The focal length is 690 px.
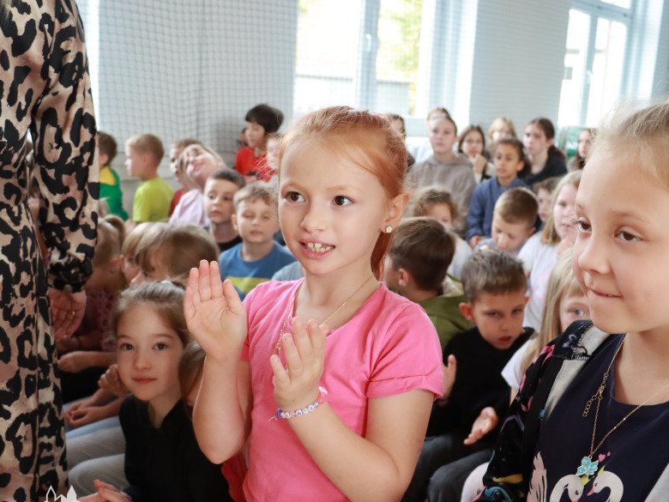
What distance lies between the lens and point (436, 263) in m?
2.38

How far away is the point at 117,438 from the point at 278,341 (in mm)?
1099

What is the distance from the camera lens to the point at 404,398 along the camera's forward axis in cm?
101

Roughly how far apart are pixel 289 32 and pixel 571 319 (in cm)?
506

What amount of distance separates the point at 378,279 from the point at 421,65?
6825 millimetres

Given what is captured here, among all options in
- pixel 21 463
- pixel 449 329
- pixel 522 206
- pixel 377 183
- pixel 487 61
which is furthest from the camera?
pixel 487 61

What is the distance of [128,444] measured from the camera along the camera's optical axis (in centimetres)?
168

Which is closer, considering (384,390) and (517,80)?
(384,390)

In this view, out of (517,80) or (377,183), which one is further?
(517,80)

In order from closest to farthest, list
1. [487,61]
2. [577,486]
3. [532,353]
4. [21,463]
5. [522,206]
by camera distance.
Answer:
[577,486]
[21,463]
[532,353]
[522,206]
[487,61]

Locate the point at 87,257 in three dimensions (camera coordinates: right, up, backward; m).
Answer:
(-0.56, -0.02, -1.59)

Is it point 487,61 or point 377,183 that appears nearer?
point 377,183

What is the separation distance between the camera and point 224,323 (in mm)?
1061

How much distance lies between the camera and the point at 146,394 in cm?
167

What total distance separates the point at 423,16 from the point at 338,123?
23.0 feet

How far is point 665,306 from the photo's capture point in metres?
0.81

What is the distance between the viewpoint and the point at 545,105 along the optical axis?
8928 mm

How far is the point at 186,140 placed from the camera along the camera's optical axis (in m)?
4.79

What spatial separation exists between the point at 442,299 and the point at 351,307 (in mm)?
1290

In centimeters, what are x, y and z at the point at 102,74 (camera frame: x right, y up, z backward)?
(-171, 130, -521)

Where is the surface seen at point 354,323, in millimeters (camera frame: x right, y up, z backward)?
(32, -113, -1082)

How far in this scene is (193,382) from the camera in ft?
5.20

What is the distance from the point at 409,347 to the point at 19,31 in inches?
37.7
